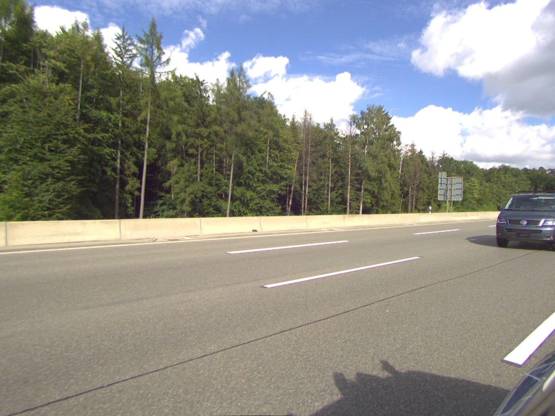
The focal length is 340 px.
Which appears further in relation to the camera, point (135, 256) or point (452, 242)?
point (452, 242)

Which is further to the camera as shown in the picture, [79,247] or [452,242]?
[452,242]

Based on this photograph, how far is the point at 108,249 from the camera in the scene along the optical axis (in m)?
10.5

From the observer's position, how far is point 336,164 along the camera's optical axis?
6796 cm

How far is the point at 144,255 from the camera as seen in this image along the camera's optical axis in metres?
9.31

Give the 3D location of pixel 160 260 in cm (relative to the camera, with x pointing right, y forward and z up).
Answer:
(-299, 863, -128)

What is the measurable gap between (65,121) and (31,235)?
2459 cm

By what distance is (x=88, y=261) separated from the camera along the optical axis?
8.26 meters

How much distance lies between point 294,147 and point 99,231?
4744 centimetres

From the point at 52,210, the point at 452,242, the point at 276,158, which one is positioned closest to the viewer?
the point at 452,242

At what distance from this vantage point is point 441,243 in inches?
537

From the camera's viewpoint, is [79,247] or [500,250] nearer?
[79,247]

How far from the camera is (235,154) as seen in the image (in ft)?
148

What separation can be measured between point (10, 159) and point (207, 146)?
73.9ft

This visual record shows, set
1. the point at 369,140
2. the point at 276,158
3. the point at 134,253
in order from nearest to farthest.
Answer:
the point at 134,253 < the point at 276,158 < the point at 369,140

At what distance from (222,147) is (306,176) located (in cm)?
1711

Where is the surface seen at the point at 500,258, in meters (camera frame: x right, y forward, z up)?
(6.26, 10.03, -1.37)

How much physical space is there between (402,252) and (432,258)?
124 cm

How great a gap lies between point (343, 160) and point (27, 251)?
58.1 metres

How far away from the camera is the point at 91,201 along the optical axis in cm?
4471

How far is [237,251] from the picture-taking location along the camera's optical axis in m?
10.6

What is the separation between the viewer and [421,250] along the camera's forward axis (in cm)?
1161

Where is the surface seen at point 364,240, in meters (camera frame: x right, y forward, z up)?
(3.56, 14.37, -1.28)
